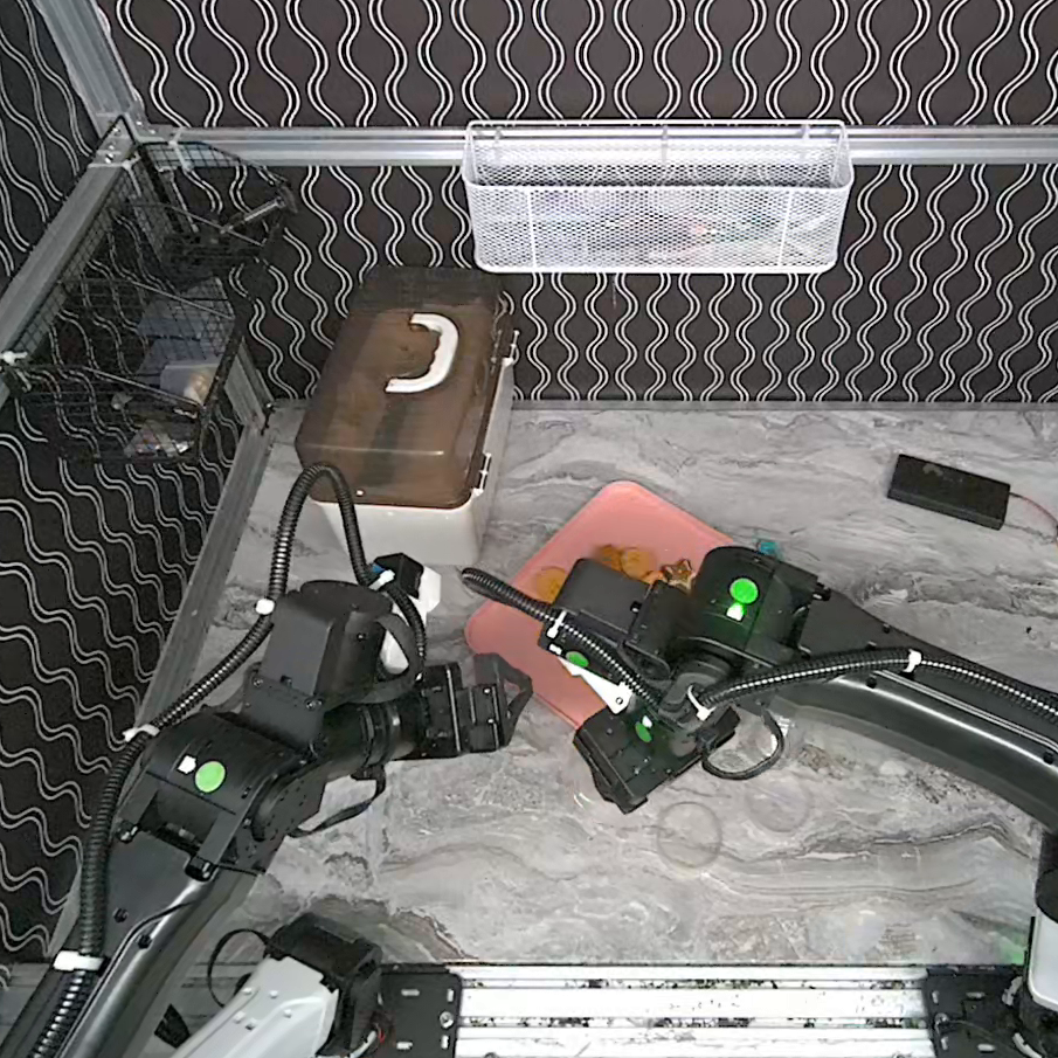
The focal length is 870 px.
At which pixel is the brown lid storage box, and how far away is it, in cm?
(410, 392), 96.3 cm
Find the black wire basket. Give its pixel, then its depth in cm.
(124, 324), 95.6 cm
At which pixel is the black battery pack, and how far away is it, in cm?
(925, 484), 112.0 cm
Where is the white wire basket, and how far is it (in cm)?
(614, 187), 60.8 cm
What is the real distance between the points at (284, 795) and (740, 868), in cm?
51.7
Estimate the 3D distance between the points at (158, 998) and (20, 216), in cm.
68.5
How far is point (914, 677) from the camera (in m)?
0.452
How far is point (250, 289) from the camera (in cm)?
112.9
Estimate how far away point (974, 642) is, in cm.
99.1
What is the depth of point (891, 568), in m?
1.064
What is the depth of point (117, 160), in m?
0.903
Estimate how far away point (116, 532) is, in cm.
93.9
